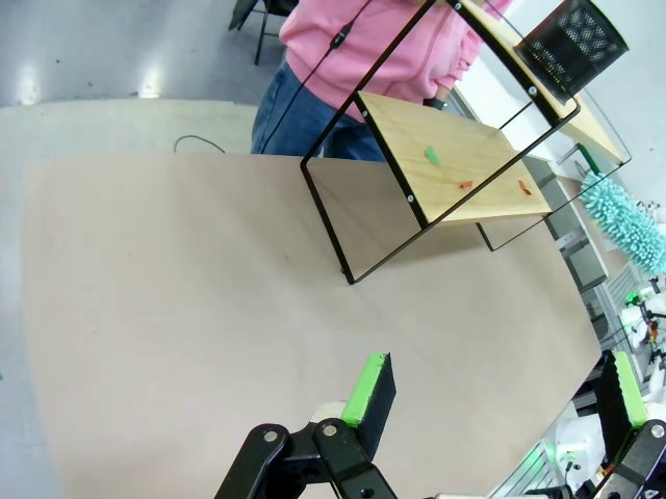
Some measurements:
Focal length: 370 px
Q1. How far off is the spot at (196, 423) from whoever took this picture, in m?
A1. Its depth is about 0.347 meters.

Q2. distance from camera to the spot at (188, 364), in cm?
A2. Maybe 37.6 centimeters.

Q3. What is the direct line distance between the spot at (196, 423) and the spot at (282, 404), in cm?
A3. Around 10.1 centimeters.

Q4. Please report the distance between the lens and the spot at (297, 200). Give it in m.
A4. I'd say 0.547 meters.

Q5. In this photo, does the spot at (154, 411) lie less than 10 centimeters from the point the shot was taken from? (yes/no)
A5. No.

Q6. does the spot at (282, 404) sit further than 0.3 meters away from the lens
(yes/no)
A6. Yes.

